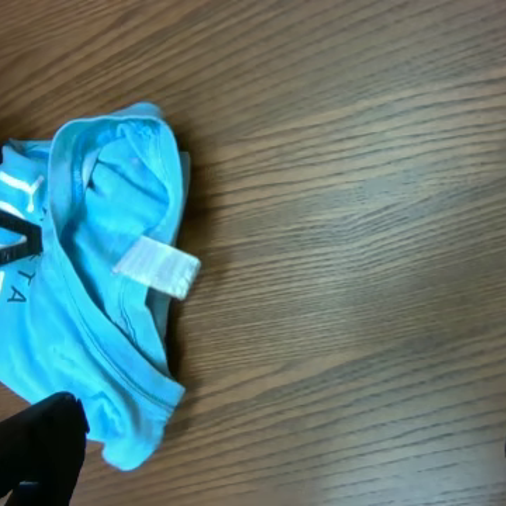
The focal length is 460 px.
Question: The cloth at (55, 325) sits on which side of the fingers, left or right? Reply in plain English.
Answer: To reach the cloth at (55, 325), the hand has to go left.

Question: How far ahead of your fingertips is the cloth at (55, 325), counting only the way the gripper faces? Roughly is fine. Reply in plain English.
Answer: Along where the gripper points, the separation between its tips and the cloth at (55, 325) is 0.19m.

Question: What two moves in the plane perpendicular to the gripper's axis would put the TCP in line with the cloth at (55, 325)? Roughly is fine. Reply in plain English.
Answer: In the end effector's frame, pointing the fingers straight at the cloth at (55, 325) calls for a shift of 0.16m to the left and 0.10m down.

